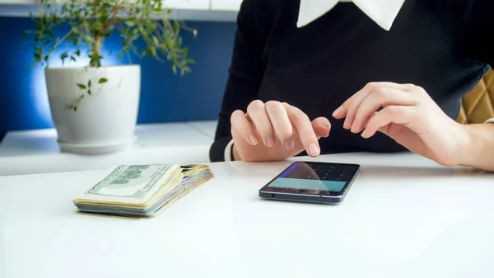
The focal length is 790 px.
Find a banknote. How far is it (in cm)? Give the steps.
Position in the image: (141, 189)
Endpoints: (73, 202), (212, 174)
Apparent size = sqrt((212 - 73)^2 + (202 - 174)^2) = 142 px
Physical size ≈ 11.9 cm
Distance from the camera = focal length * physical size / apparent size = 790 * 11.9 / 142 = 66.2 cm
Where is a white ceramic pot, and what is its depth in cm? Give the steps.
Position in the image: (95, 108)
Endpoints: (51, 111), (138, 102)
Apparent size = sqrt((138 - 51)^2 + (111 - 102)^2) = 87 px
Physical size ≈ 14.4 cm
Distance from the camera = focal length * physical size / apparent size = 790 * 14.4 / 87 = 130.8 cm
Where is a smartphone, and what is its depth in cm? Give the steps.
Position in the image: (312, 182)
Endpoints: (259, 189), (357, 176)
Apparent size = sqrt((357 - 259)^2 + (189 - 176)^2) = 99 px
Physical size ≈ 8.8 cm
Distance from the camera = focal length * physical size / apparent size = 790 * 8.8 / 99 = 70.2 cm
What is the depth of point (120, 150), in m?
1.345
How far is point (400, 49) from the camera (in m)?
0.968
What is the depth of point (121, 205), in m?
0.643
